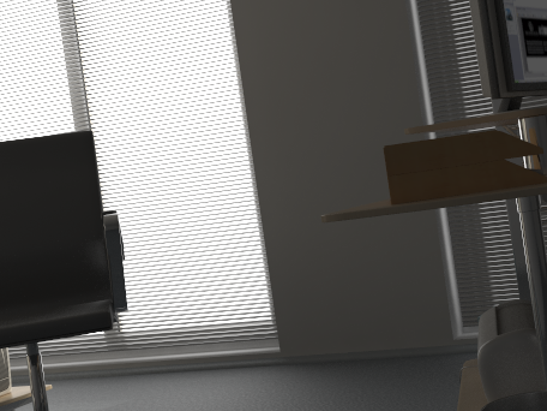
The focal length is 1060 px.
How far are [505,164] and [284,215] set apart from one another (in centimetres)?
262

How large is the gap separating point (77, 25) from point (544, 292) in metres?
3.71

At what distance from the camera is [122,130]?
204 inches

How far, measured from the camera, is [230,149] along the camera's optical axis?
4.79 meters

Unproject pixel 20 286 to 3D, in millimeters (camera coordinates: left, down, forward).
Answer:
(756, 242, 3293)

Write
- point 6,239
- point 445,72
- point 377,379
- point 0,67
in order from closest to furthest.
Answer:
1. point 6,239
2. point 377,379
3. point 445,72
4. point 0,67

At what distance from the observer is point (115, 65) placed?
5.18 metres

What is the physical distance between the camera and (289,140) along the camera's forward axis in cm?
459

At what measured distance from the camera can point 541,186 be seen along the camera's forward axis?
1924 mm

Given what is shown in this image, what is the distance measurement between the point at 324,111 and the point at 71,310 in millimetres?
1910

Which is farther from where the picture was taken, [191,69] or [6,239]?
[191,69]

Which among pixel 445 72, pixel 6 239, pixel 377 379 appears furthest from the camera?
pixel 445 72

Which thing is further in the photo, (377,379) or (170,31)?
(170,31)

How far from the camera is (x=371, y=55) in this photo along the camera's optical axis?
4383 mm

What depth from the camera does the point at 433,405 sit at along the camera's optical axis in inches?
137

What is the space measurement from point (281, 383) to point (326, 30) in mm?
1469

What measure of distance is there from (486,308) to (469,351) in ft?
0.64

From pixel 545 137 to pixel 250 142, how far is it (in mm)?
2409

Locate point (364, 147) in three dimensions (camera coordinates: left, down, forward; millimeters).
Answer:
(-380, -244, 4434)

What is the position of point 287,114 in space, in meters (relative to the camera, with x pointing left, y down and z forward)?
(-0.06, -0.39, 4.58)

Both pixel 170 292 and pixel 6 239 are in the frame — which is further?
pixel 170 292

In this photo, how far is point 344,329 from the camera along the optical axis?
4.55 metres

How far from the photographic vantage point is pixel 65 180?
132 inches
